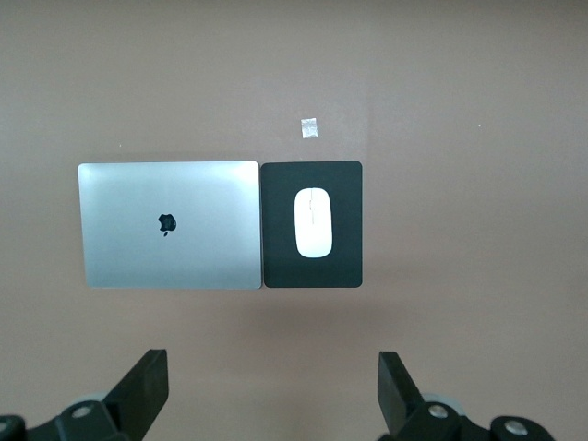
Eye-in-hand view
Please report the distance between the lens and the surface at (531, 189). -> It's roughly 55.7 centimetres from the lens.
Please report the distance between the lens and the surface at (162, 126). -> It's roughly 58.5 centimetres from the lens.
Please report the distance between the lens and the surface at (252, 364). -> It's roughly 61.5 centimetres from the lens.
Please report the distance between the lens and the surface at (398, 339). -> It's roughly 59.4 centimetres from the lens.
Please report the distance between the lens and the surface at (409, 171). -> It's roughly 56.6 centimetres from the lens.
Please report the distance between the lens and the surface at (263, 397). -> It's roughly 62.0 centimetres from the lens.
